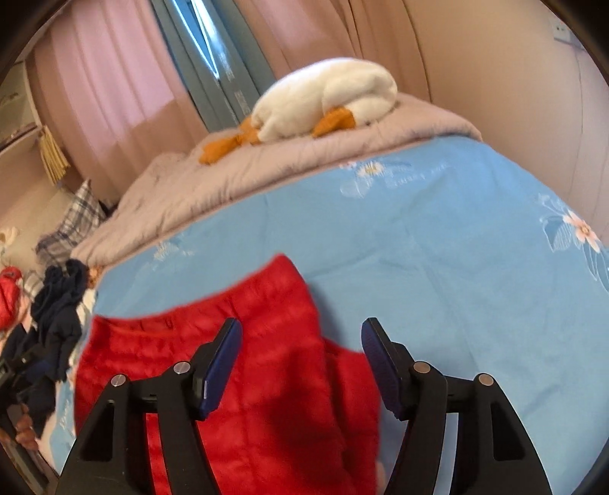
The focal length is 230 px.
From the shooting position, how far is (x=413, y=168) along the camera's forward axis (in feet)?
1.475

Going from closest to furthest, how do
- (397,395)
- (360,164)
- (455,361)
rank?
(397,395) → (455,361) → (360,164)

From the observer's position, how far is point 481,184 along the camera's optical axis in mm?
339

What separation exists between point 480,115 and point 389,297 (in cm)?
110.2

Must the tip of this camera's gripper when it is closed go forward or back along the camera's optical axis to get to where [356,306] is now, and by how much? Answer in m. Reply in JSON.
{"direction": "forward", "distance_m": 0.150}

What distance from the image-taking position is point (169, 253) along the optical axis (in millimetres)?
550

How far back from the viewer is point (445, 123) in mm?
493

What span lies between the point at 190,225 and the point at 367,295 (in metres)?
0.547

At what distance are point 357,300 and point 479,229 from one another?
0.223m

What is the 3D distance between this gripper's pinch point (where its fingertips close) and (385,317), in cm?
15.9

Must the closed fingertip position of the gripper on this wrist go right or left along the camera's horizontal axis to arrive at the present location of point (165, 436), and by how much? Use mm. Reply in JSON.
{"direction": "left", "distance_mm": 37}

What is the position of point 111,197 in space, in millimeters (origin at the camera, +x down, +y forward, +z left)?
(-447, 1189, 1342)

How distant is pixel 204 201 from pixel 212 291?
1.118ft

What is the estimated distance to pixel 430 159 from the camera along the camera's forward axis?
17.86 inches

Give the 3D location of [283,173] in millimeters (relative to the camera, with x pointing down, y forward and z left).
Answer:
(-231, 581, 52)

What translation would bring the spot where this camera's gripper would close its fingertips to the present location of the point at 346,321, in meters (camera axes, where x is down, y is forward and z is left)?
(0.034, 0.140, -0.049)

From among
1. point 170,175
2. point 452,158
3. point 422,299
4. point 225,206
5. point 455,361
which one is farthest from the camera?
point 170,175

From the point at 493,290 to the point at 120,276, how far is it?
0.911 meters

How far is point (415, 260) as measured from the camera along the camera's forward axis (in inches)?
11.52

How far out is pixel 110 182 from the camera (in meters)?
1.133

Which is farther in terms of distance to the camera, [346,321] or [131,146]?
[131,146]

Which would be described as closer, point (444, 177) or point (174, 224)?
point (444, 177)

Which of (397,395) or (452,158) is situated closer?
(397,395)

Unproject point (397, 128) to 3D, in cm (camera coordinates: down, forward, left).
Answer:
(-36.3, 53.1, -25.5)

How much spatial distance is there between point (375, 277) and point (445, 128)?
1.775 ft

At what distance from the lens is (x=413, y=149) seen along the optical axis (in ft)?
1.676

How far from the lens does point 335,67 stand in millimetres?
502
